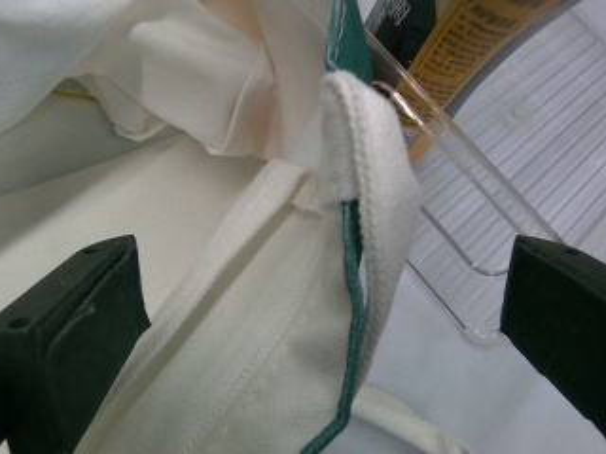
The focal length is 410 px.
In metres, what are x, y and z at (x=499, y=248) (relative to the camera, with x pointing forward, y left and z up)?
(0.218, -0.101, -0.011)

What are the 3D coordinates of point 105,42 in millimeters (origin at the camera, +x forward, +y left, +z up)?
(131, 65, 61)

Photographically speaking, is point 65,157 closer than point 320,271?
No

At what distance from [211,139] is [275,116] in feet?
0.087

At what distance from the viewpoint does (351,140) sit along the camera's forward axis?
0.230 ft

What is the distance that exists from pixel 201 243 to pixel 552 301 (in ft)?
0.430

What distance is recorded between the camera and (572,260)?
8.2 centimetres

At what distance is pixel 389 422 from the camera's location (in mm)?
161

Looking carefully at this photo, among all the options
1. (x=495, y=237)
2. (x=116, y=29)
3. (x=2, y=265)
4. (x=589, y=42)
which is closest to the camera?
(x=116, y=29)

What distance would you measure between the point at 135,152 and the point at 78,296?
127mm

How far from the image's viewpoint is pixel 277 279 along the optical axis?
0.100 meters

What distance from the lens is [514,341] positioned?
0.303 ft

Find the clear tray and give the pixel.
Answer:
(485, 190)

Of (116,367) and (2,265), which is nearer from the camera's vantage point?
(116,367)

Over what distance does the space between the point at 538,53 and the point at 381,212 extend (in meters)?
0.278

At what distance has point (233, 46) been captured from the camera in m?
0.146

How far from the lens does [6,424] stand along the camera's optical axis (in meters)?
0.058

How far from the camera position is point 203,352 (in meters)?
0.098
